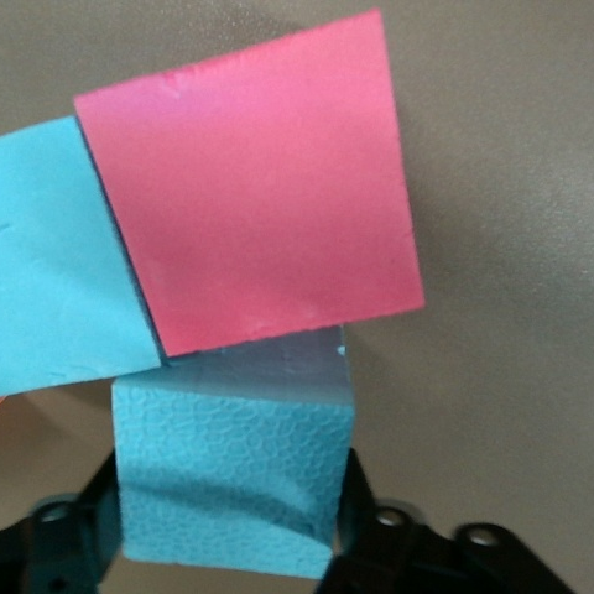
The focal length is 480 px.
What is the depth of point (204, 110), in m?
0.093
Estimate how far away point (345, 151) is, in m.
0.094
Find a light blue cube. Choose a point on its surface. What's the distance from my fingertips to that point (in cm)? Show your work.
Where the fingertips would meet: at (234, 483), depth ≈ 16.4 cm
Light blue cube: at (230, 477), depth ≈ 12.3 cm
Ahead = object depth - fingertip depth = 12.3 - 16.4 = -4.1 cm
Right of the fingertips ≈ 0.1 cm
Down from the fingertips ≈ -1.7 cm
Straight-line distance = √(ahead² + right² + down²) = √((-4.1)² + 0.1² + (-1.7)²) = 4.4 cm
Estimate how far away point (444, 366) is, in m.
0.176
